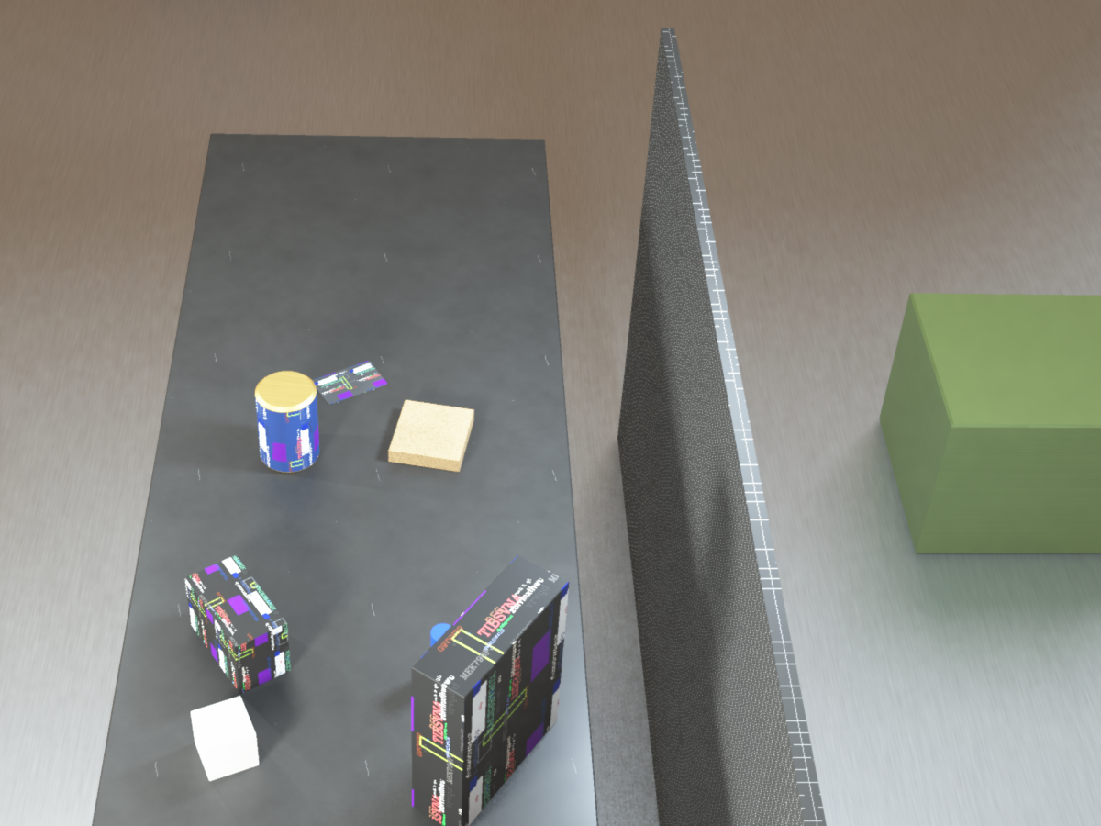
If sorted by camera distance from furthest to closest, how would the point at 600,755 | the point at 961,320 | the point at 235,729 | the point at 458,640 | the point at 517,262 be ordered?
the point at 961,320
the point at 600,755
the point at 517,262
the point at 235,729
the point at 458,640

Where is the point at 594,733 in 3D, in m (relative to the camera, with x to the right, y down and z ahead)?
(0.069, 0.498, 2.713)

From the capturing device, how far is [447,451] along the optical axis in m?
2.184

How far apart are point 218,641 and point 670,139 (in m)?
1.041

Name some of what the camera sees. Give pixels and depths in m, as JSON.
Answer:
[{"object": "box", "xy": [487, 692], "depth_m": 1.689}, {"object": "block", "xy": [225, 738], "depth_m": 1.806}]

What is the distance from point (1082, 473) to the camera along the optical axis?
2.910 metres

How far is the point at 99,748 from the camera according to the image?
2.645 meters

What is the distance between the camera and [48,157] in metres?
3.766

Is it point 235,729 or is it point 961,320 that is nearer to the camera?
point 235,729

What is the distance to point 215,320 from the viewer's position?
237.9 cm

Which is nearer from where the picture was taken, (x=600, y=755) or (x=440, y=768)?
(x=440, y=768)

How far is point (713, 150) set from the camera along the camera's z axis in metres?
3.918

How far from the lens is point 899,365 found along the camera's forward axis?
3138 millimetres

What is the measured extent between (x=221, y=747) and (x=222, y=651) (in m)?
0.138

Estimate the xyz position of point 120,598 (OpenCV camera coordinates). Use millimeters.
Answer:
(-705, 305, 2864)

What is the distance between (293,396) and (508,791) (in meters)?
0.567

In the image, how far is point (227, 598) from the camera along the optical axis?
1909 mm

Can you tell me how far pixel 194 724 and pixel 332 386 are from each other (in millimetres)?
591
